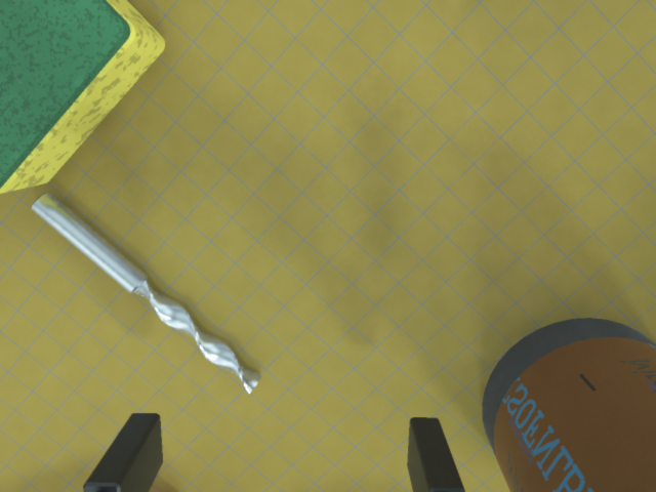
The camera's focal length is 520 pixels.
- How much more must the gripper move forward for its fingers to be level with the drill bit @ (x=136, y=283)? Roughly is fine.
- 3 centimetres
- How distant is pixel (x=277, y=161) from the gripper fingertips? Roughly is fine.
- 8 centimetres
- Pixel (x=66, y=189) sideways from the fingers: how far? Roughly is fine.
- 7 centimetres left
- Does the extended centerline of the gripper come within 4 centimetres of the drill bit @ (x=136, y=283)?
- no
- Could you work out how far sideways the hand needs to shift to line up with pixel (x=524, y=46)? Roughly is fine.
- 7 centimetres right
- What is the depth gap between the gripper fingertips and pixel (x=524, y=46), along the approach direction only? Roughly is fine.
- 4 centimetres
